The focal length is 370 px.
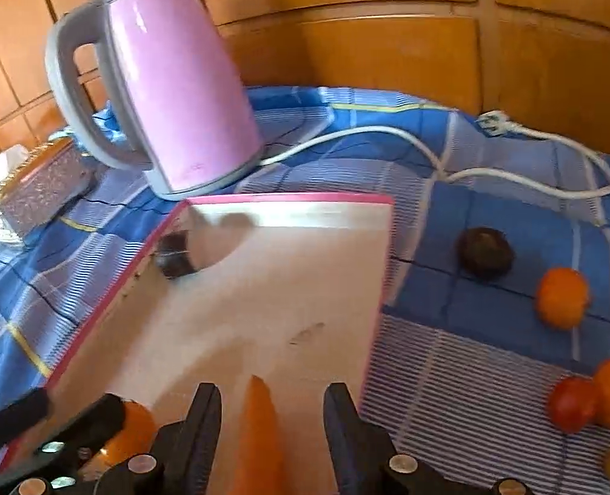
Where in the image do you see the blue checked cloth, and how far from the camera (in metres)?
[461,386], 0.184 metres

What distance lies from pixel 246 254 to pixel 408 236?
12.8 cm

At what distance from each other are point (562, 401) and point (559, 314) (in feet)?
0.195

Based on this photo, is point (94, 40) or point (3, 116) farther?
point (3, 116)

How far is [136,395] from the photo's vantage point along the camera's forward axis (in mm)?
203

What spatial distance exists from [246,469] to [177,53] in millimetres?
342

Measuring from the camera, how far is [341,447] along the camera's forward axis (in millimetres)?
84

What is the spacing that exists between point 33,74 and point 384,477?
1080 millimetres

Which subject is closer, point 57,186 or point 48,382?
point 48,382

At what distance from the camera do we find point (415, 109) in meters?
0.428

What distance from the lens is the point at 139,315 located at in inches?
10.11

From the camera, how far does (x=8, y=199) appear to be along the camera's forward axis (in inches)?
15.03

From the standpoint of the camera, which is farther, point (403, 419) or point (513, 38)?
point (513, 38)

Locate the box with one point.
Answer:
[373,294]

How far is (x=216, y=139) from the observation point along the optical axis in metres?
0.363

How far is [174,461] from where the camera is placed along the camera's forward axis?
0.070m

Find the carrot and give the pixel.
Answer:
(254, 483)

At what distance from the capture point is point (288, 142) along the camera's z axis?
44.8 centimetres

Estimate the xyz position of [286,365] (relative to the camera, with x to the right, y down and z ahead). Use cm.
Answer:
(-1.0, 6.8, 20.8)

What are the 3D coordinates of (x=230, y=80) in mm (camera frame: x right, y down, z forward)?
(-73, -176, 356)
